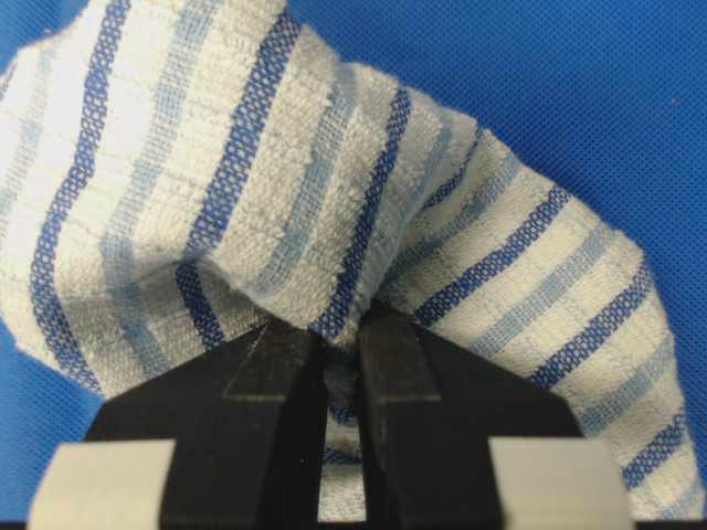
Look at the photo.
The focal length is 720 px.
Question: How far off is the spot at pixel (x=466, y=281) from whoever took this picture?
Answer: 148 millimeters

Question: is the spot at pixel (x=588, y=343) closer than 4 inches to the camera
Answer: nope

